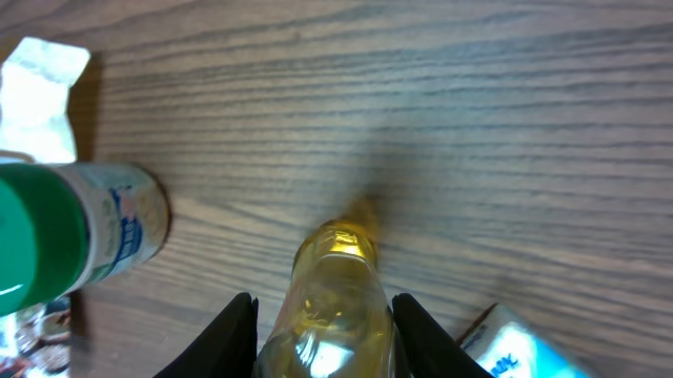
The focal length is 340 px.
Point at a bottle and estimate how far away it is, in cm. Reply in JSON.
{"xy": [85, 210], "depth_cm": 15.6}
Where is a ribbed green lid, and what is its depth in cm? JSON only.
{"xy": [43, 222], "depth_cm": 13.8}
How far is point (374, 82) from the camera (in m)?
0.187
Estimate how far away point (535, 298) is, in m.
0.181
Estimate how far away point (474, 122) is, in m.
0.179
